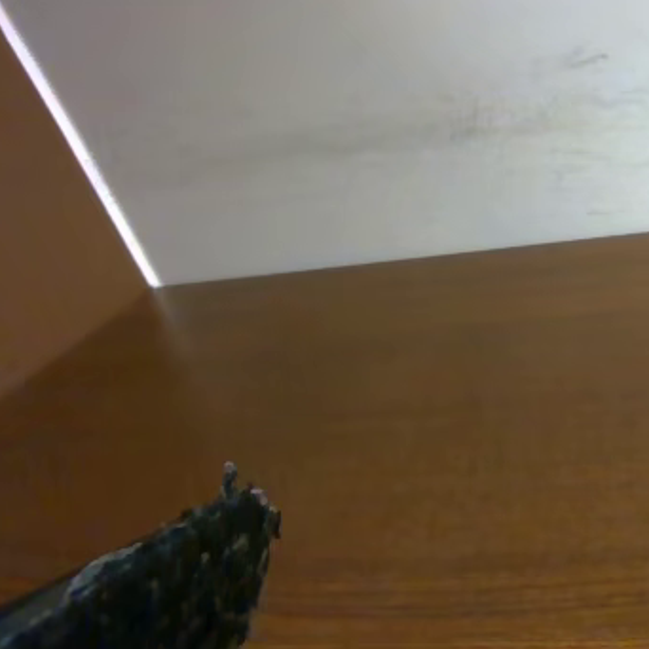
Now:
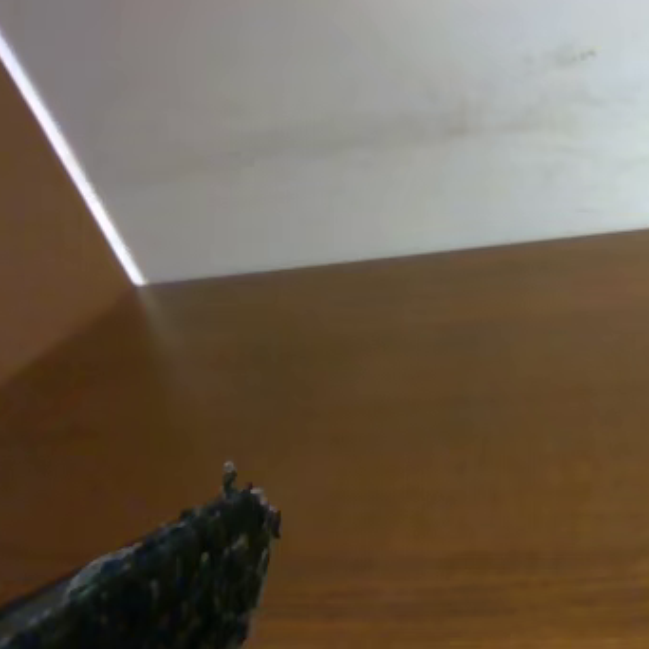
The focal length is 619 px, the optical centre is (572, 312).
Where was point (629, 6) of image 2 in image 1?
[640, 9]
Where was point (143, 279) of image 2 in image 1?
[159, 281]
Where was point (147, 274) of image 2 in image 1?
[162, 276]
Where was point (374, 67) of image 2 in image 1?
[386, 70]
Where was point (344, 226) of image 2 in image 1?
[356, 229]
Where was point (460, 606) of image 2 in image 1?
[471, 607]
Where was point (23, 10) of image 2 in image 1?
[43, 16]
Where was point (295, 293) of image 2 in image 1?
[307, 294]
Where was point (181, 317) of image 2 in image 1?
[194, 319]
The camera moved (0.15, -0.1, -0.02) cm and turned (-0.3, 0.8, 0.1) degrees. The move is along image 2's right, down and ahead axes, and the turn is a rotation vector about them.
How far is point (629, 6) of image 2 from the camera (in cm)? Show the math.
Same point in image 1: (640, 9)
Lens distortion: small
With the camera's turn undone = (640, 9) rotated by (0.3, -0.8, -0.1) degrees = (631, 5)
Disparity in x = 631 - 629 = 2 px, too small to triangulate
Depth by eye ≈ 52.2 cm
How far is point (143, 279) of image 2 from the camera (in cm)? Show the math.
Same point in image 1: (159, 281)
Lens distortion: small
With the camera's turn undone = (159, 281) rotated by (0.3, -0.8, -0.1) degrees = (146, 278)
Disparity in x = 146 - 143 = 3 px, too small to triangulate
Depth by eye ≈ 67.6 cm
